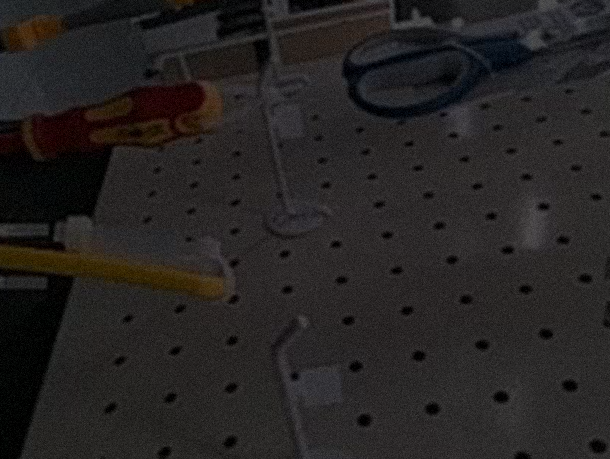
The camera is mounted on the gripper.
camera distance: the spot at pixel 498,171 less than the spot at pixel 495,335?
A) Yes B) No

B)

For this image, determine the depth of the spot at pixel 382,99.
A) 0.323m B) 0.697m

A)

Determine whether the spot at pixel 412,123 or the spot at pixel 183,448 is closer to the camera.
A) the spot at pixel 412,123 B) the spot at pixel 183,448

B)

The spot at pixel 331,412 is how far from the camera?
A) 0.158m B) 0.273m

B)

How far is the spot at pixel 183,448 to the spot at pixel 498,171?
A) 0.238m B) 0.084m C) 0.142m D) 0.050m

A)

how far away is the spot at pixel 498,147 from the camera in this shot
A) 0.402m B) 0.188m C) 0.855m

A)

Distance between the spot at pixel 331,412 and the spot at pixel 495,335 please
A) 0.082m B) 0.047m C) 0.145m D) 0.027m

A)

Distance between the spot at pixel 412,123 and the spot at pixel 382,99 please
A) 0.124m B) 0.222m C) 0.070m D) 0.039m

A)

